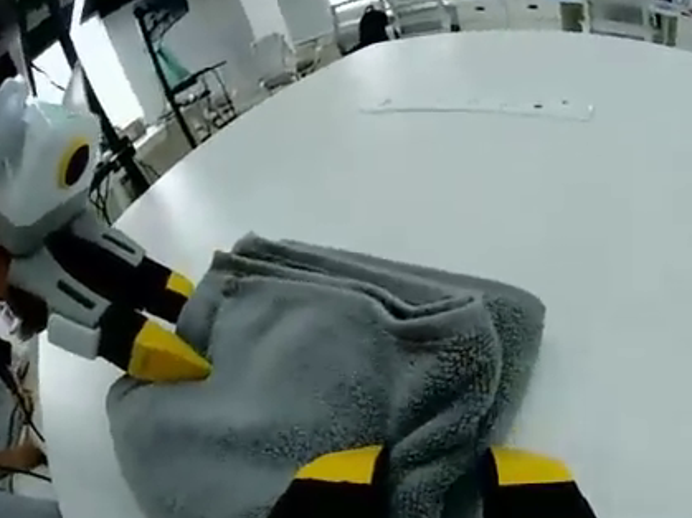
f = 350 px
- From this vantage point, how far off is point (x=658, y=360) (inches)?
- 4.0in.
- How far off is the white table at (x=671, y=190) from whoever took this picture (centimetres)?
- 16.3cm.
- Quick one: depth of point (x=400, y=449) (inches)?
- 4.0in.
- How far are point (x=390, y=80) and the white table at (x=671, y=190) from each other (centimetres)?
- 47.8cm.
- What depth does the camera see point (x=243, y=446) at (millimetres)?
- 121mm.
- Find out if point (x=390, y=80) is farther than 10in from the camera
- Yep.
